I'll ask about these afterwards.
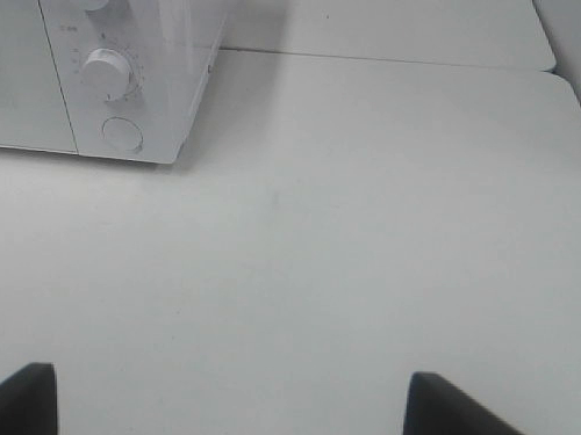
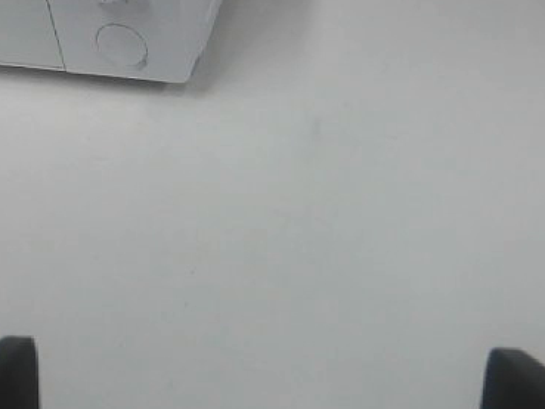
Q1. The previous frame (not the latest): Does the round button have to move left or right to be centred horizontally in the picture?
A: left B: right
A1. B: right

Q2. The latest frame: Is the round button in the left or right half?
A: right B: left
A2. B: left

